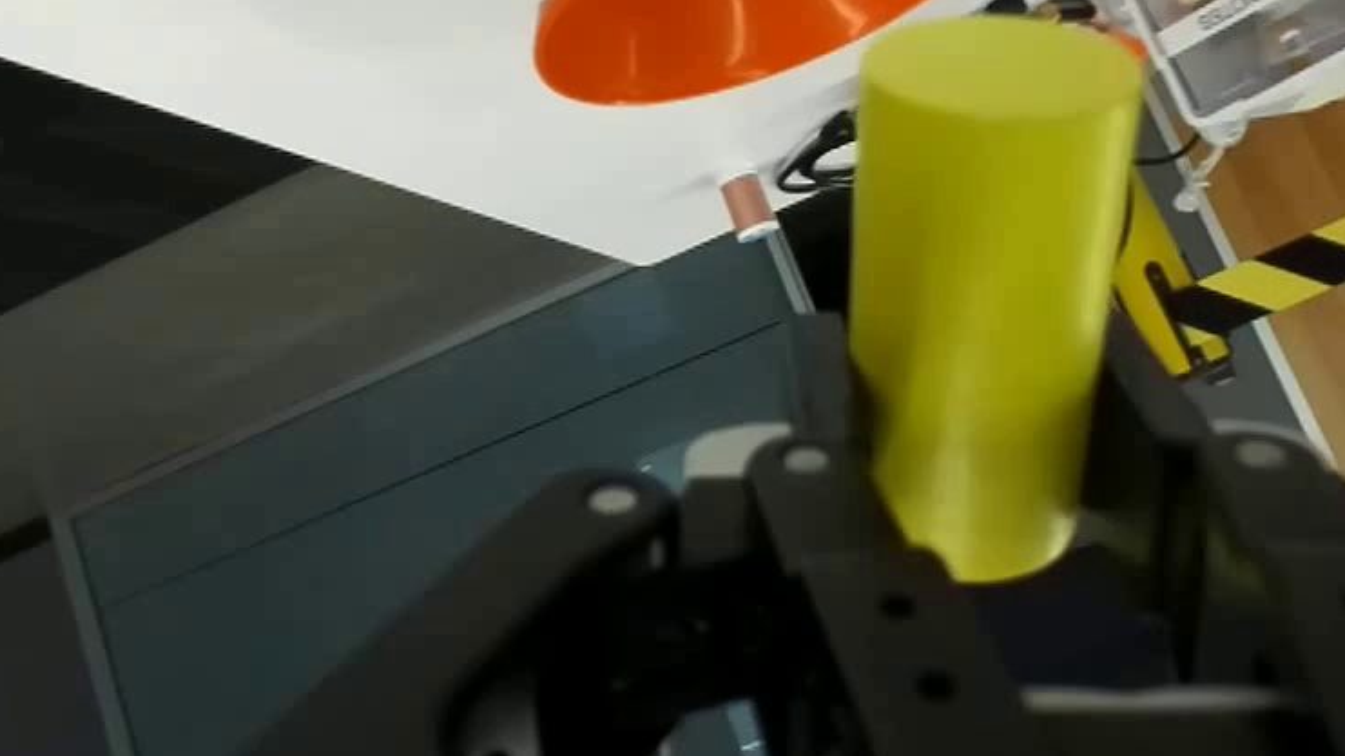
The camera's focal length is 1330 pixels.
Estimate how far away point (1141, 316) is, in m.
1.067
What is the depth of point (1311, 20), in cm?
52.3
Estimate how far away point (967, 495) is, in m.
0.149
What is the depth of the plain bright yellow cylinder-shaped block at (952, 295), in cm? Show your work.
Physical size ≈ 2.7 cm
Edges: (853, 283), (1107, 314)
Size in pixels = sqrt((1107 - 853)^2 + (314 - 283)^2) = 256 px
Depth = focal length * physical size / size in pixels = 1330 * 2.7 / 256 = 14.0 cm
